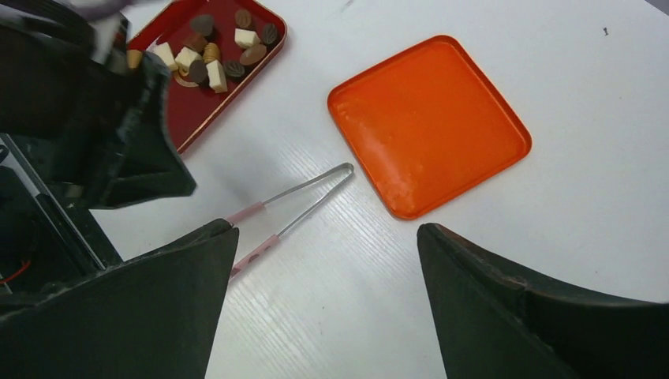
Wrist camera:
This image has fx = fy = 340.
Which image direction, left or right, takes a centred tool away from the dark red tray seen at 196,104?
right
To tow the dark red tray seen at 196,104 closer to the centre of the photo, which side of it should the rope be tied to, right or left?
right
